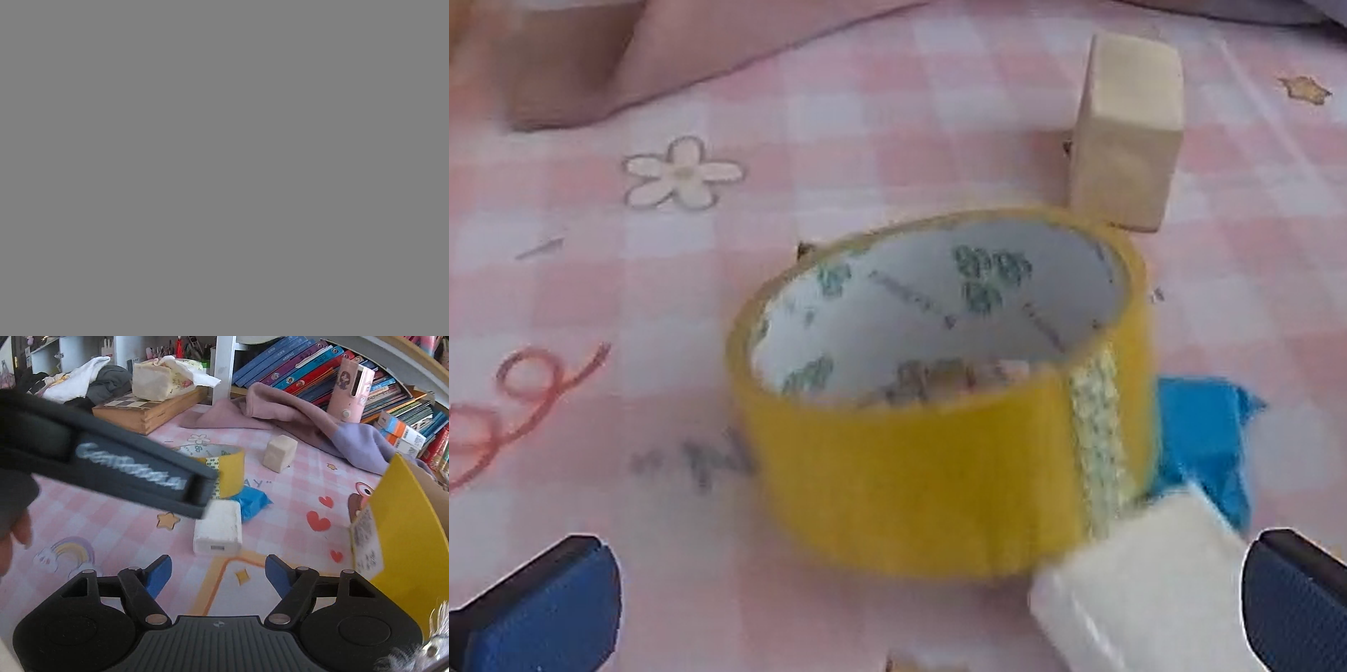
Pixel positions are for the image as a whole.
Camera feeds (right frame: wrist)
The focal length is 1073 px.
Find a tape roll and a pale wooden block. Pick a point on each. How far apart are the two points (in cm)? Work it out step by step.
Tape roll: pixel (949, 407), depth ≈ 19.0 cm
Pale wooden block: pixel (1123, 133), depth ≈ 30.6 cm
Gap across the image ≈ 8.4 cm
Depth gap = 30.6 - 19.0 = 11.6 cm
Straight-line distance = √(gap across the image² + depth gap²) = √(8.4² + 11.6²) = 14.3 cm
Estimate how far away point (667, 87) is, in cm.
35.2
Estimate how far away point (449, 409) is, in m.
0.25
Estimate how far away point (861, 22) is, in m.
0.40
